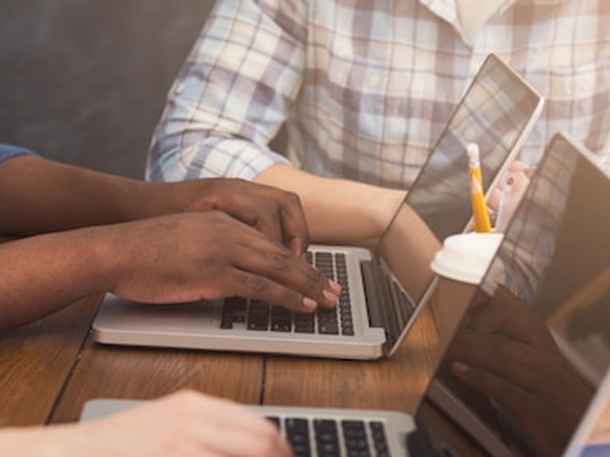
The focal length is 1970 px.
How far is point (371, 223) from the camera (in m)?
1.913
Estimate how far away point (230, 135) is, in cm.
216.3
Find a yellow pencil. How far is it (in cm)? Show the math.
Location: (477, 191)
Opposite edges: (471, 143), (482, 231)
Span in the image = √((482 − 471)² + (231 − 143)²) = 89 px
Actual span ≈ 7.4 cm
Distance from the camera = focal length × actual span / span in the image = 1970 × 7.4 / 89 = 163.8 cm
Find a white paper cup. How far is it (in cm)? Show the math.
Location: (459, 276)
Opposite edges: (437, 333), (477, 233)
Span in the image = √((477 − 437)² + (333 − 233)²) = 108 px
Actual span ≈ 8.6 cm
Distance from the camera = focal length × actual span / span in the image = 1970 × 8.6 / 108 = 156.9 cm
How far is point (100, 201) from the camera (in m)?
1.852
